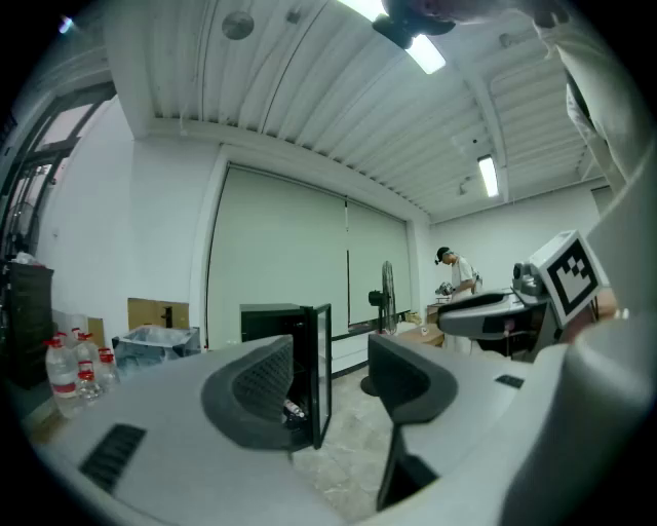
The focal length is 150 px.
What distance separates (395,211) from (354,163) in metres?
1.330

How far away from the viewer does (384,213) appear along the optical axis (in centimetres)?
288.7

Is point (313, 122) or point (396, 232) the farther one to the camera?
point (396, 232)

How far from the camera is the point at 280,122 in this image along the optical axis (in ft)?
4.357

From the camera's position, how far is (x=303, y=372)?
78.9 centimetres

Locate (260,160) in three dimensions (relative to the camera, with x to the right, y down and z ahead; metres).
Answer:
(-0.789, -1.160, 1.513)

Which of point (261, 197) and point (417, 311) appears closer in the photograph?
point (261, 197)

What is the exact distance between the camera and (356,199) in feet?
8.061

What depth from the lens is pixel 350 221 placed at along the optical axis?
2338 millimetres

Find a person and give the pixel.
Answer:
(457, 272)

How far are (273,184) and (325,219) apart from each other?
0.817 meters

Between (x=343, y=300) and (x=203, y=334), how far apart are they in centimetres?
165.2

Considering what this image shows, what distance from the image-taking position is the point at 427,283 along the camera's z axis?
3.241 metres

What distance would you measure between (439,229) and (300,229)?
12.138ft

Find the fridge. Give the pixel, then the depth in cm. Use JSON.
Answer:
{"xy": [270, 316], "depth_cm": 77.1}

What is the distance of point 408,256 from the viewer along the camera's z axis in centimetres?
321.1

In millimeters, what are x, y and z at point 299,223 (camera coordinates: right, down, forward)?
(-366, -471, 1858)

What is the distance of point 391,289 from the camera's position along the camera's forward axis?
4.974 ft

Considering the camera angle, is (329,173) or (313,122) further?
(329,173)
